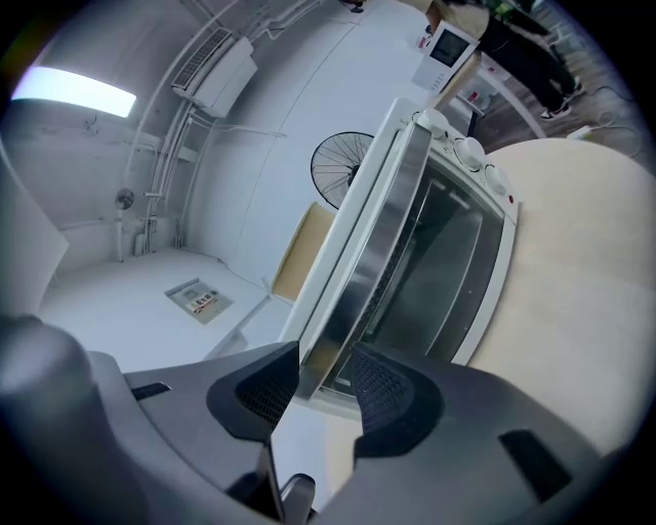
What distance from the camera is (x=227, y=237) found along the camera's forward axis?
170.8 cm

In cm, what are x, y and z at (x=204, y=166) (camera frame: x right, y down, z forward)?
(-157.0, -129.0, 148.1)

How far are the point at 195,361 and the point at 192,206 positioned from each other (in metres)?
1.930

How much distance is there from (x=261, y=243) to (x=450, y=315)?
179.8 cm

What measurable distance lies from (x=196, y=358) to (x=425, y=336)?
1.230 meters

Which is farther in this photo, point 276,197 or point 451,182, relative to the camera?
point 276,197

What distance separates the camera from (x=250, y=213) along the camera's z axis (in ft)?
5.308

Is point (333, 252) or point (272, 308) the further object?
point (272, 308)

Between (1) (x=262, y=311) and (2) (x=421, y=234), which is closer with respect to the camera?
(2) (x=421, y=234)

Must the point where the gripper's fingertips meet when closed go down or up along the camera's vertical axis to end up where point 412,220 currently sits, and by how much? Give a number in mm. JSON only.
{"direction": "up", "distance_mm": 105}

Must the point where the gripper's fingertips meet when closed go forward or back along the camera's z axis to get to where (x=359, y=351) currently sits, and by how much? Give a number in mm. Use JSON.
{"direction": "back", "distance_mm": 23}

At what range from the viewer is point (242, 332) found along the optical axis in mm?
1188

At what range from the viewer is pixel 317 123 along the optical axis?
1.310 m

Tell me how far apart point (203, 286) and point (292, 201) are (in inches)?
50.81

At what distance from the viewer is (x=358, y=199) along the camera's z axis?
142mm

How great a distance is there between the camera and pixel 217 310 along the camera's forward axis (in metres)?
1.201

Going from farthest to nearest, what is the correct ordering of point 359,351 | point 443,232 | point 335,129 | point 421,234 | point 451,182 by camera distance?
1. point 335,129
2. point 421,234
3. point 443,232
4. point 451,182
5. point 359,351

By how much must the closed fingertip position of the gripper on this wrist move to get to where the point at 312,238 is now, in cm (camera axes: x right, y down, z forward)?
(-1.2, -9.1, 9.8)

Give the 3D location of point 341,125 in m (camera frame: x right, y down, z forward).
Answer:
(0.165, -1.489, 1.296)

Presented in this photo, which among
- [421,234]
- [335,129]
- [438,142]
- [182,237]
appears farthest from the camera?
[182,237]

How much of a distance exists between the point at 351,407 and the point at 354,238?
21.3 cm

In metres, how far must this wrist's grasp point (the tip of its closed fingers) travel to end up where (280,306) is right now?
1.720

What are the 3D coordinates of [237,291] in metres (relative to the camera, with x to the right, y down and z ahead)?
(-0.963, 0.273, 1.531)

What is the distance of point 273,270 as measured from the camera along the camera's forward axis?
5.712 ft

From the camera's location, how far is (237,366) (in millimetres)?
55

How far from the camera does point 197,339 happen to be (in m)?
0.854

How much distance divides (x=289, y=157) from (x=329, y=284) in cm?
179.2
